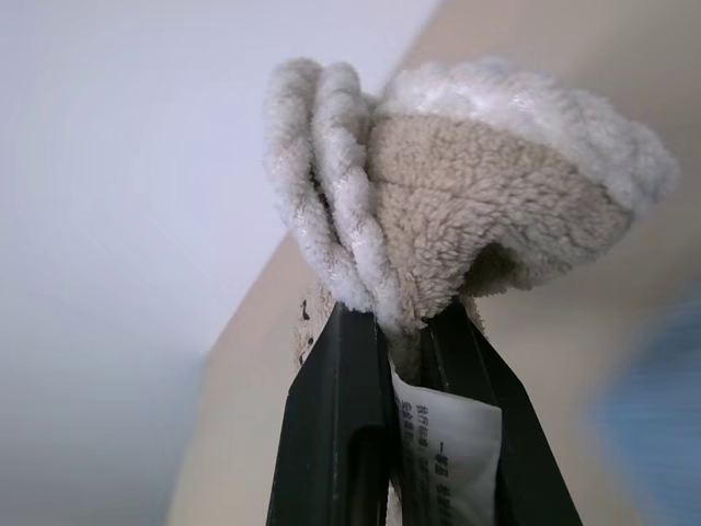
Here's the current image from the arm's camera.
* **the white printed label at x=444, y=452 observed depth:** 59 millimetres
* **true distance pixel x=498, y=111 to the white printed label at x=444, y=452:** 51 millimetres
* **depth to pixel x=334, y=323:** 66 millimetres
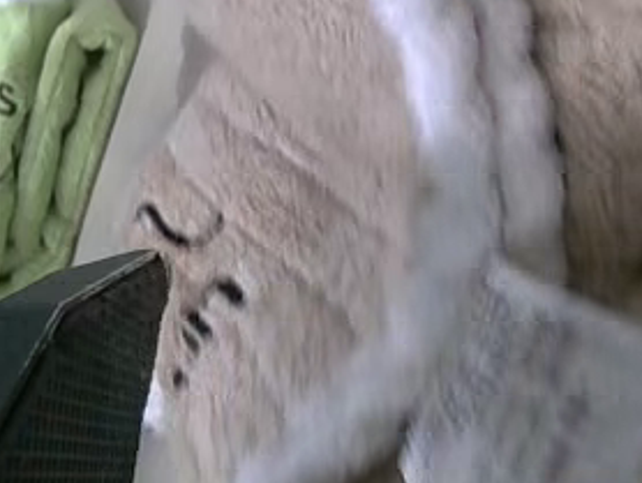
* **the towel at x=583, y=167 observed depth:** 86 millimetres
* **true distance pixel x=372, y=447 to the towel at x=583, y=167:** 35 millimetres
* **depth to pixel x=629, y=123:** 83 millimetres
